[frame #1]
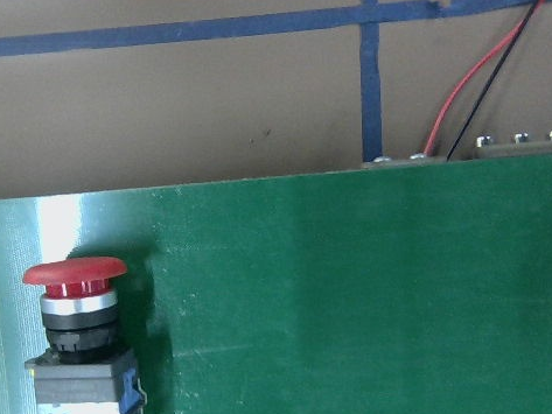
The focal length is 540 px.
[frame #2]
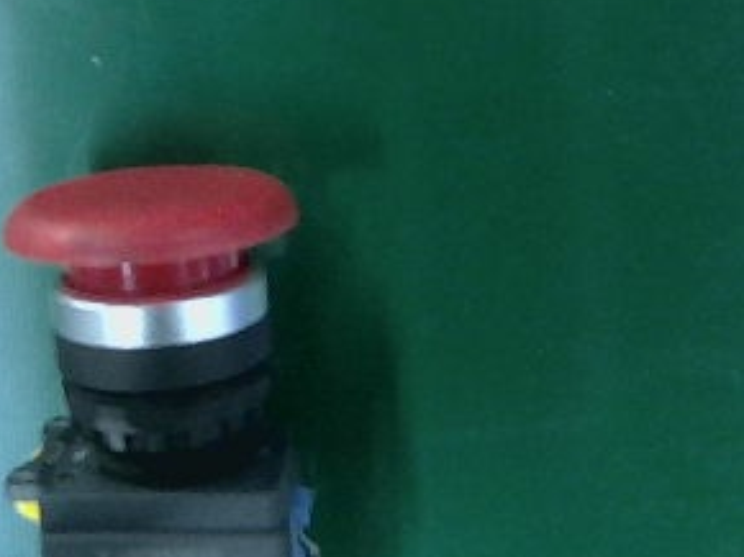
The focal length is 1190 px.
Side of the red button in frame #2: left.
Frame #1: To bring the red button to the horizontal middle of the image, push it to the right.
